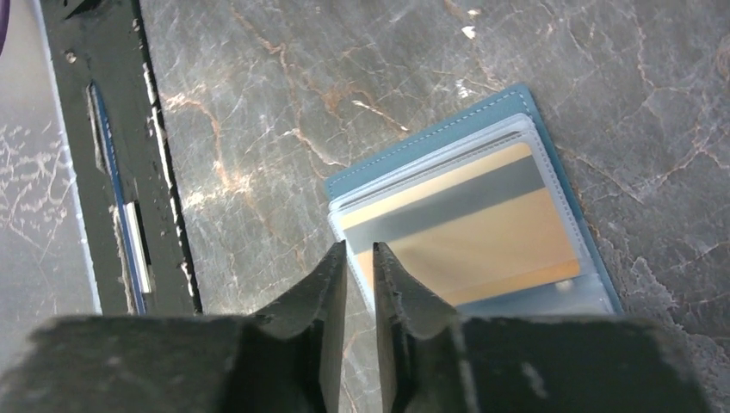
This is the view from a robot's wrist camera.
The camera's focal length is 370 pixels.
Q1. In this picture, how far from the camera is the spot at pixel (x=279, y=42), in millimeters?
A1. Maybe 206 millimeters.

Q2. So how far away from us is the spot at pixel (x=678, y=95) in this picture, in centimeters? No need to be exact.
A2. Close to 13 centimeters.

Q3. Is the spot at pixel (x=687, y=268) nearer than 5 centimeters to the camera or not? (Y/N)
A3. N

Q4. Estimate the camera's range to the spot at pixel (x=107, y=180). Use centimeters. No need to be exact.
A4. The spot at pixel (x=107, y=180) sits about 29 centimeters away.

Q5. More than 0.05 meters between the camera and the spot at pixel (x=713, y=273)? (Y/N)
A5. Y

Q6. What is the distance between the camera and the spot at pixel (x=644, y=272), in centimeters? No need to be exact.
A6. Estimated at 14 centimeters.

